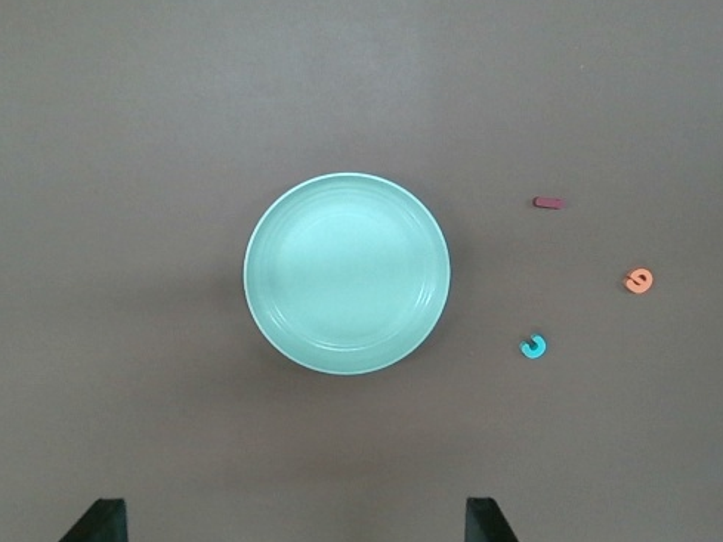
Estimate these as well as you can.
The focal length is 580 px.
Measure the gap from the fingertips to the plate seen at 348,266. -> Distance is 0.417 m.
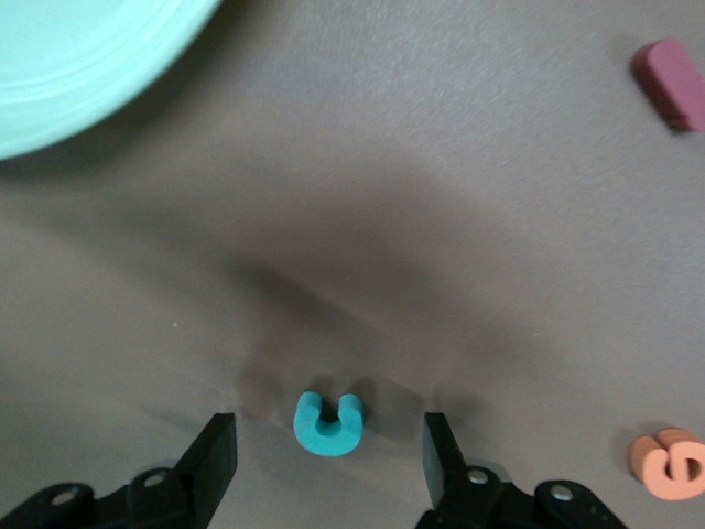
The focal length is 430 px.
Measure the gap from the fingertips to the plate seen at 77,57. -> Distance is 0.144 m.
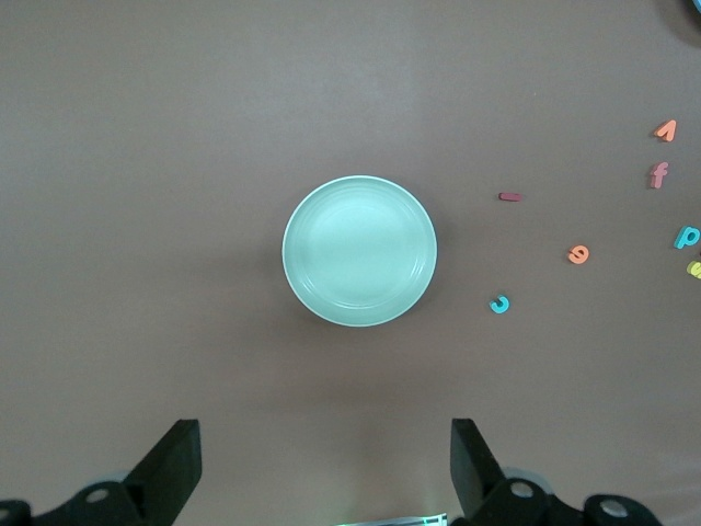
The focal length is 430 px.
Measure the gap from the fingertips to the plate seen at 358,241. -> Distance is 0.411 m.
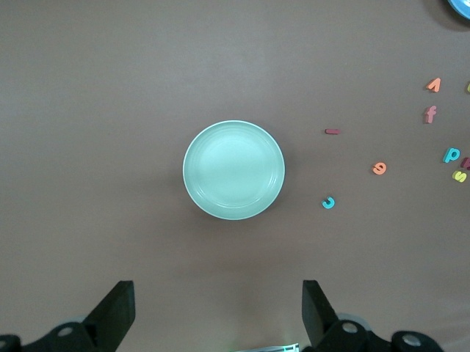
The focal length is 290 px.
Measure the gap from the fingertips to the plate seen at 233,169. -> Distance is 0.420 m.
